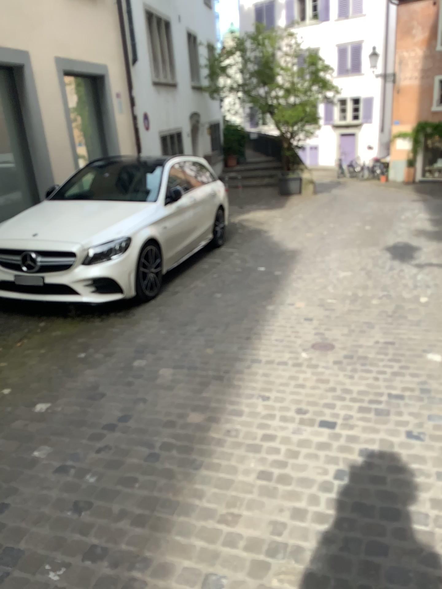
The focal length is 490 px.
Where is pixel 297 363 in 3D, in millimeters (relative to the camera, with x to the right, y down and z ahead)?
(548, 538, 3461)

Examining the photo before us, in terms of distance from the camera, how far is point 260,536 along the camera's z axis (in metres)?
1.95

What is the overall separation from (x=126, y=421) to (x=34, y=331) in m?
2.05

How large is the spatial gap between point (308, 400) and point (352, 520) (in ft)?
3.25

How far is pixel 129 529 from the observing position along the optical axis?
80.1 inches

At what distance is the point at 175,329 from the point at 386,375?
186cm

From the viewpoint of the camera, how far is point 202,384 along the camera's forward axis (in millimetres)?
3254

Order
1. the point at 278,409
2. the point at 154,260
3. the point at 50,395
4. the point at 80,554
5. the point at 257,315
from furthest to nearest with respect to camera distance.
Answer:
the point at 154,260 > the point at 257,315 > the point at 50,395 > the point at 278,409 > the point at 80,554

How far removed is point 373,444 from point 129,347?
7.05 ft

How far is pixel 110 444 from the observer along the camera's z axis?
264 centimetres

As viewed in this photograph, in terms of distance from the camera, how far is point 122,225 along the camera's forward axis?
16.2ft

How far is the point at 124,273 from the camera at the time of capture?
4.67 metres

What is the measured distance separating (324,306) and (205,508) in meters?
2.85

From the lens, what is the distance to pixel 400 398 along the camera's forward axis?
2.91m

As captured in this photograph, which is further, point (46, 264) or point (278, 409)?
point (46, 264)

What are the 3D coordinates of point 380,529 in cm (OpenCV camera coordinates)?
(64, 96, 194)

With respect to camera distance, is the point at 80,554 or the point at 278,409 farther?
the point at 278,409

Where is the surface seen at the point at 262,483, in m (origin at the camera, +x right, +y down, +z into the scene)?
(0.20, 0.91, 2.25)

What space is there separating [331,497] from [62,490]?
1249 mm

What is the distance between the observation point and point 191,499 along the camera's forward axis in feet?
7.17

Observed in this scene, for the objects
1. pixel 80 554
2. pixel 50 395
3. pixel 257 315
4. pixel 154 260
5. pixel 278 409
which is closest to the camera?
pixel 80 554

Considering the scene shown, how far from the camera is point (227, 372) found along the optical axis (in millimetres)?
3395

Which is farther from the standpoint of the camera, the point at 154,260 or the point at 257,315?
the point at 154,260
